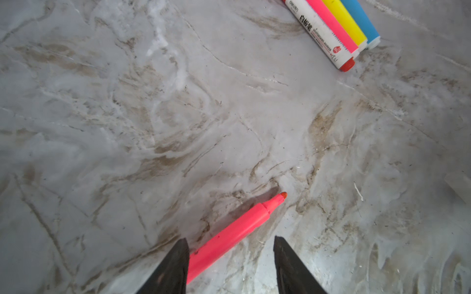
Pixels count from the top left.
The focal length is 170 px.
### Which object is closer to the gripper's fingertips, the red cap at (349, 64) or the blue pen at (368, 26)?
the red cap

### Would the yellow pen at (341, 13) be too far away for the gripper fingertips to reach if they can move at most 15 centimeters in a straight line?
yes

